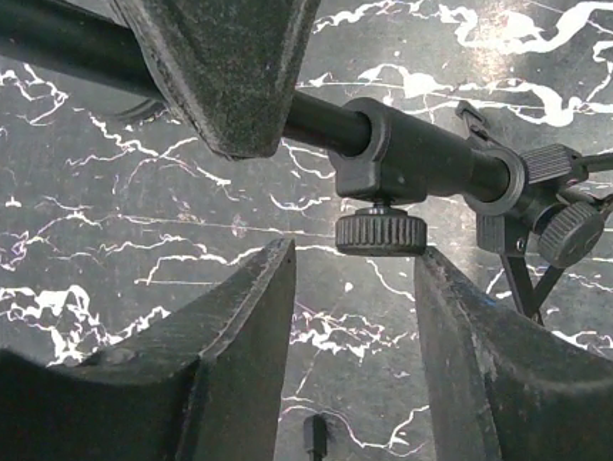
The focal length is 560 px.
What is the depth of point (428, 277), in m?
0.117
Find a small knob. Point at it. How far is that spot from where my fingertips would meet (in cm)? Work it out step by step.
Where the fingertips would meet: pixel (353, 255), depth ~ 14.9 cm
Small knob: pixel (572, 233), depth ~ 19.5 cm
Forward = object depth - fingertip depth = 19.5 - 14.9 = 4.6 cm
Right of the fingertips ~ 7.6 cm
Down from the fingertips ~ -0.2 cm
Distance = sqrt(forward**2 + right**2 + down**2) = sqrt(4.6**2 + 7.6**2 + (-0.2)**2) = 8.9 cm
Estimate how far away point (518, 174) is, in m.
0.190
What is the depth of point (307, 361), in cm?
33.2
